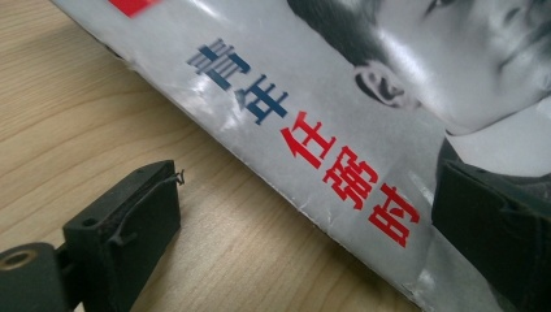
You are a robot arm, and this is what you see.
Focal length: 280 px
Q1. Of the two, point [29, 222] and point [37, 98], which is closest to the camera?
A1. point [29, 222]

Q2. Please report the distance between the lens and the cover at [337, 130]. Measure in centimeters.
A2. around 10.1 centimetres

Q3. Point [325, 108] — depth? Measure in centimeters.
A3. around 10.5 centimetres

